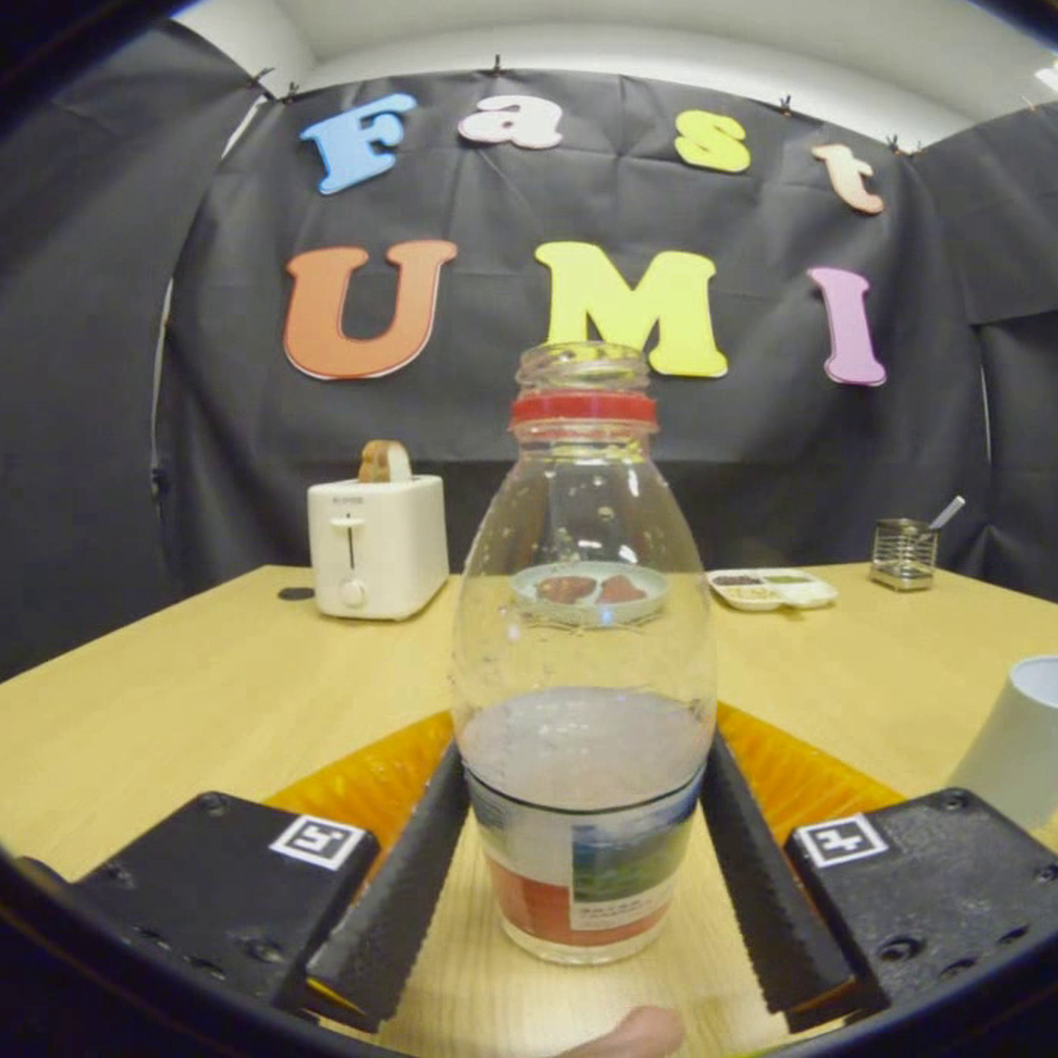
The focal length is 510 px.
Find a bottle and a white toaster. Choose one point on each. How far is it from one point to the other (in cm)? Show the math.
Bottle: pixel (578, 634), depth ≈ 9.9 cm
White toaster: pixel (372, 518), depth ≈ 49.1 cm
Difference across the image ≈ 21.8 cm
Depth difference = 49.1 - 9.9 = 39.2 cm
Total distance = √(difference across the image² + depth difference²) = √(21.8² + 39.2²) = 44.9 cm
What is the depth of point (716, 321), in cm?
84.0
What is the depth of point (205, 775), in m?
0.19
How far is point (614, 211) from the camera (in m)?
0.81
